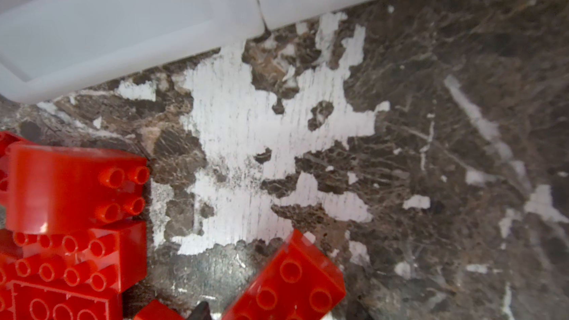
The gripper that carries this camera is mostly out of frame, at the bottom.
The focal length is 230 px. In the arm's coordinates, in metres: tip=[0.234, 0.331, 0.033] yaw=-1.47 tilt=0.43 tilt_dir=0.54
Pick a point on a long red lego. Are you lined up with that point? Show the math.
Long red lego: at (296, 290)
Where the gripper would land: (280, 306)
Error right in the image ≈ 0.007 m
Error up in the image ≈ 0.007 m
Image right, in the arm's axes = (cos(yaw), sin(yaw)) = (cos(-1.47), sin(-1.47)) = (0.101, -0.995)
Image up, in the arm's axes = (-sin(yaw), cos(yaw)) = (0.995, 0.101)
Move = error right * image right + error up * image up = 0.007 * (0.101, -0.995) + 0.007 * (0.995, 0.101) = (0.008, -0.006) m
New position = tip + move = (0.234, 0.331) + (0.008, -0.006) = (0.242, 0.325) m
Distance to move = sqrt(0.008^2 + (-0.006)^2) = 0.010 m
Lined up (within 0.02 m)? 0.010 < 0.02, so yes
